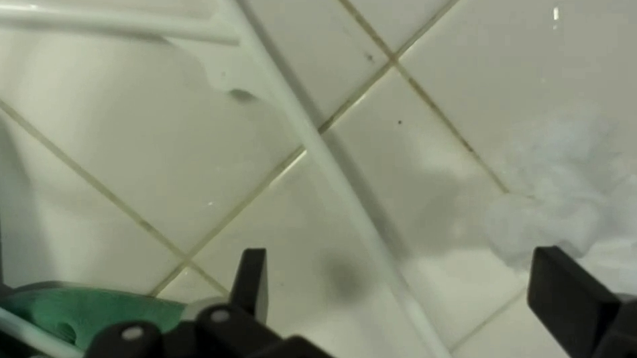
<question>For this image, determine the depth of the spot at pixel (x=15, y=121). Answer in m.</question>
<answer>0.177 metres</answer>
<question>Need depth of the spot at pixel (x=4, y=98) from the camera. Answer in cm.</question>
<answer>17.4 centimetres</answer>
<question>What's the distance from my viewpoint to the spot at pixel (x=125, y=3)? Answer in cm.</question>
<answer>16.8 centimetres</answer>
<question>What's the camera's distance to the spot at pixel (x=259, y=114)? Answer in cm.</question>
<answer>18.2 centimetres</answer>
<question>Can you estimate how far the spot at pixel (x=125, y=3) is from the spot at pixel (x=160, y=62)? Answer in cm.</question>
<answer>2.1 centimetres</answer>
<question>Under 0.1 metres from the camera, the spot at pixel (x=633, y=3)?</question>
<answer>no</answer>
